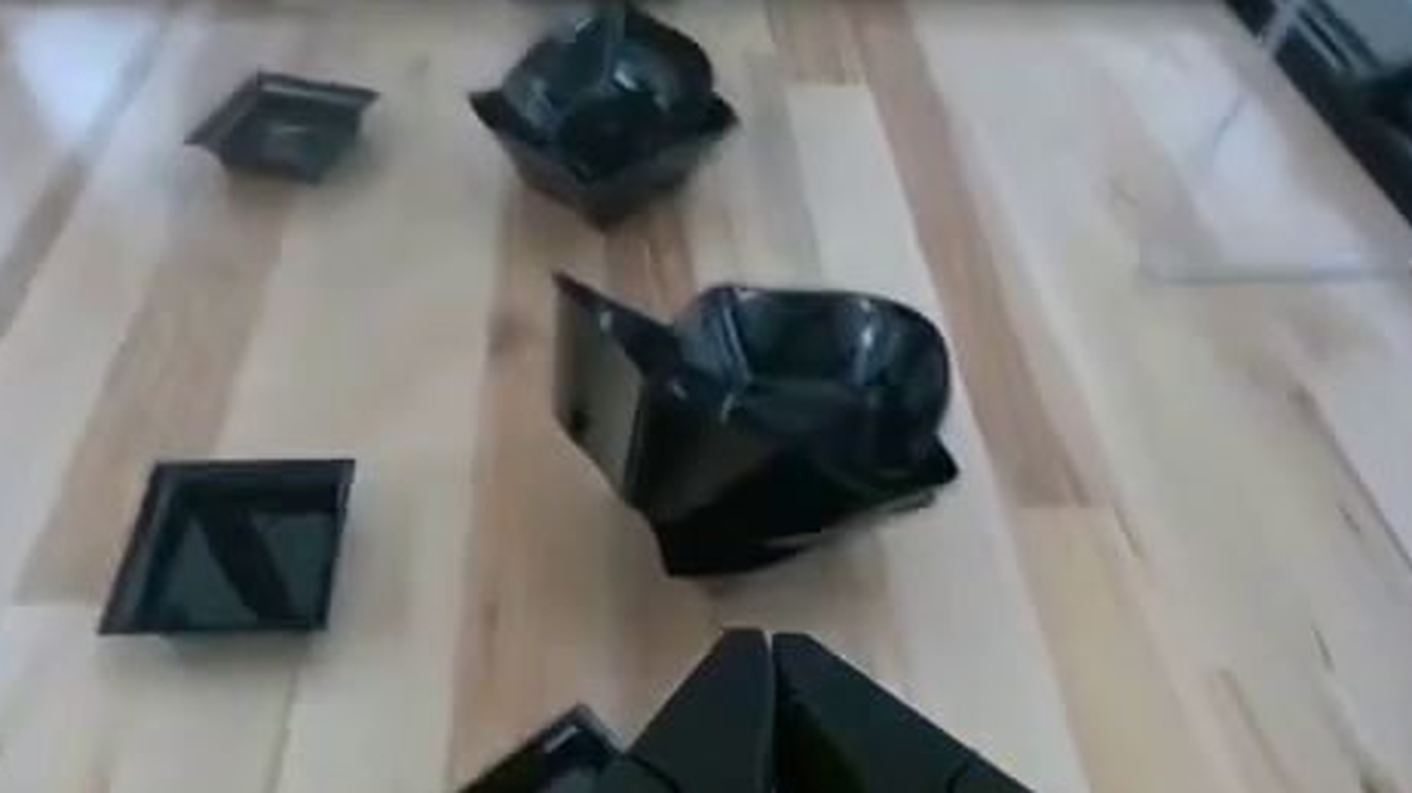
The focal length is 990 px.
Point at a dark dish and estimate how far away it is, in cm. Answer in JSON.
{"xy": [598, 99], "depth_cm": 41.1}
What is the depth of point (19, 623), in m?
0.29
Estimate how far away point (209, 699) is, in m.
0.28
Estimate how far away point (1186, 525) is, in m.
0.33
